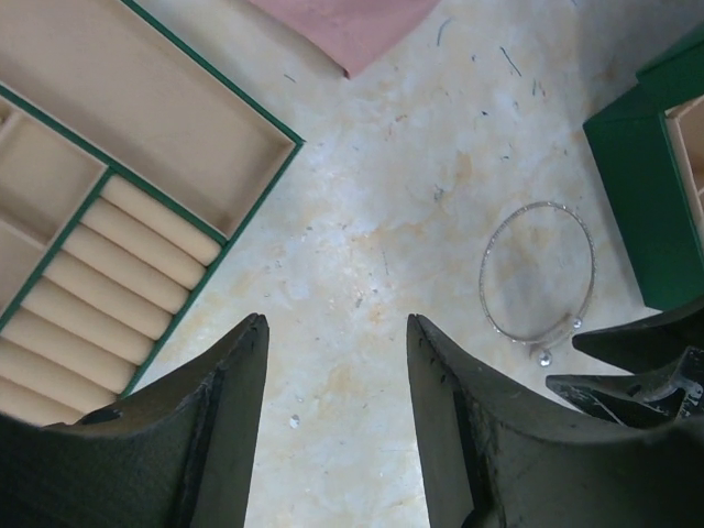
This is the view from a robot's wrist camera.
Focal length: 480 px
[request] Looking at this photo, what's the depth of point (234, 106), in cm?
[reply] 25.1 cm
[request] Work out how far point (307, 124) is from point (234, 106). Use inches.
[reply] 1.7 in
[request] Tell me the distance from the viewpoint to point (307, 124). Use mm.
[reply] 271 mm
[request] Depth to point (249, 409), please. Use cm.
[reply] 11.6 cm
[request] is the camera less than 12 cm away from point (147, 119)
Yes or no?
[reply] No
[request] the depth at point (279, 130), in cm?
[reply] 24.4 cm
